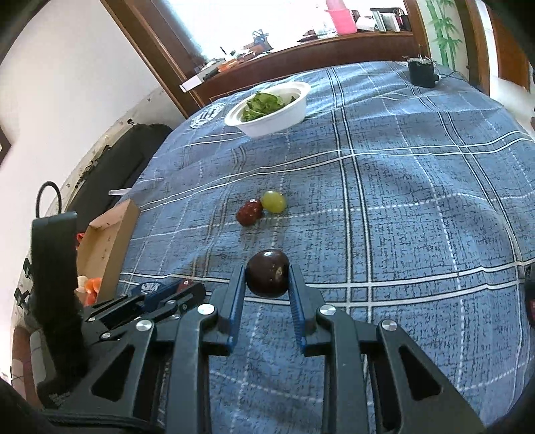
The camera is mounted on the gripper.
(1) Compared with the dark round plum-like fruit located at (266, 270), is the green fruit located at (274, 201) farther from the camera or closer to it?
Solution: farther
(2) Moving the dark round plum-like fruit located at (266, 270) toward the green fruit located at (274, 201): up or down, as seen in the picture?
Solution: up
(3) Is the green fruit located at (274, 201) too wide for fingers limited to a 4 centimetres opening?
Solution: no
